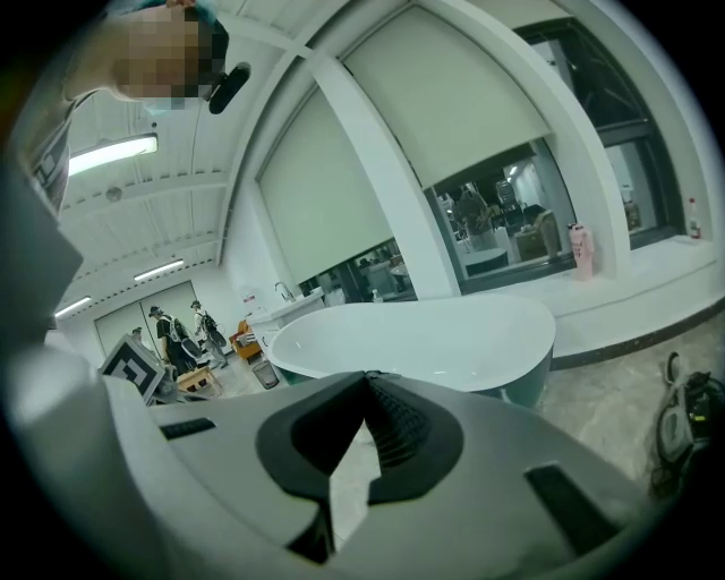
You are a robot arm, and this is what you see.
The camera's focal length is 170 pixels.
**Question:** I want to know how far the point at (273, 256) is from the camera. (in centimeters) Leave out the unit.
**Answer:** 197.1

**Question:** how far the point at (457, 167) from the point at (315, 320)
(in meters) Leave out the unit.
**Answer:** 1.279

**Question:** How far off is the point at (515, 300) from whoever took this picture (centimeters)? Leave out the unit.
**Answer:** 53.3

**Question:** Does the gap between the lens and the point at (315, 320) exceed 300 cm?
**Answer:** no

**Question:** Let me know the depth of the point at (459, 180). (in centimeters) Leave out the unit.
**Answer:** 82.7

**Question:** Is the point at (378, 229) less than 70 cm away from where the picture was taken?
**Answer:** no

